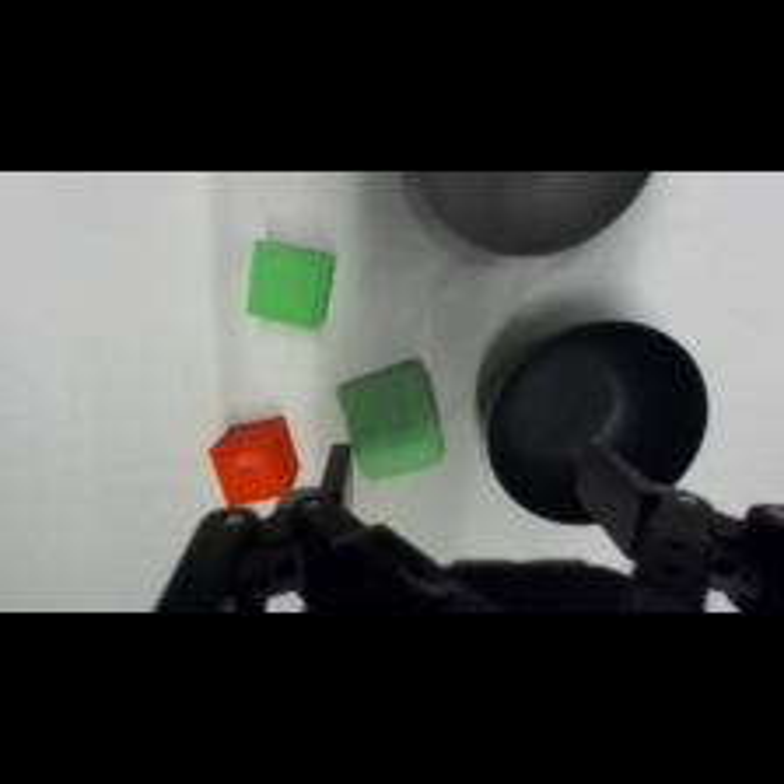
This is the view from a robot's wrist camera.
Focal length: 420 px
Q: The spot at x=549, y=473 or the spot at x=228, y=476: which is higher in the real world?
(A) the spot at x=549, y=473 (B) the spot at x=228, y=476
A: (B) the spot at x=228, y=476
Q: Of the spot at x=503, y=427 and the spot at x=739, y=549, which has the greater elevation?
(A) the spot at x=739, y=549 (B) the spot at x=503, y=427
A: (A) the spot at x=739, y=549
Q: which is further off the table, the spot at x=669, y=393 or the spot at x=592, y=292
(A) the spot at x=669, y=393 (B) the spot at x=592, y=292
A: (A) the spot at x=669, y=393
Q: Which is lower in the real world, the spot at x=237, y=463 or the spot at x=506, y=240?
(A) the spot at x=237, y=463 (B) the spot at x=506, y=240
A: (B) the spot at x=506, y=240
